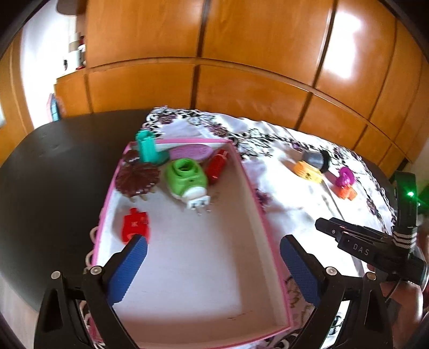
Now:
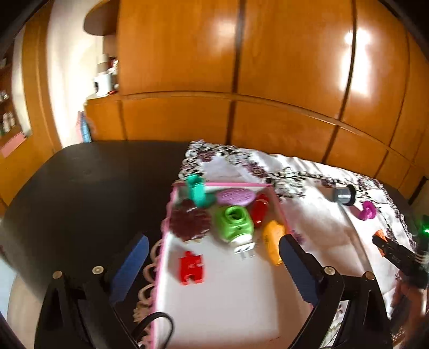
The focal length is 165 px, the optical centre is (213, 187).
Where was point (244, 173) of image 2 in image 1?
[205, 132]
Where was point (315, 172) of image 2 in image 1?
[286, 136]
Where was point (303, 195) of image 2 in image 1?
[270, 154]
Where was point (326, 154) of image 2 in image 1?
[298, 121]
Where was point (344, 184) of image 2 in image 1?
[317, 150]
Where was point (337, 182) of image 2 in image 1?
[310, 148]
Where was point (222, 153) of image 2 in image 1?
[183, 116]
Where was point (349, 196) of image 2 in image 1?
[322, 161]
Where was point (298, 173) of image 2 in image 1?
[266, 135]
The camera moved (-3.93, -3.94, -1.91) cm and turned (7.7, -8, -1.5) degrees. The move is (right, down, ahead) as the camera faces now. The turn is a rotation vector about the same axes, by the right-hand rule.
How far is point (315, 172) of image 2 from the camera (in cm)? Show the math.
Same point in image 1: (286, 136)
Lens distortion: too large to triangulate
Estimated depth ≈ 43.2 cm
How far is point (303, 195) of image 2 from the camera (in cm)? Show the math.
Same point in image 1: (270, 154)
Lens distortion: too large to triangulate
Estimated depth ≈ 34.5 cm
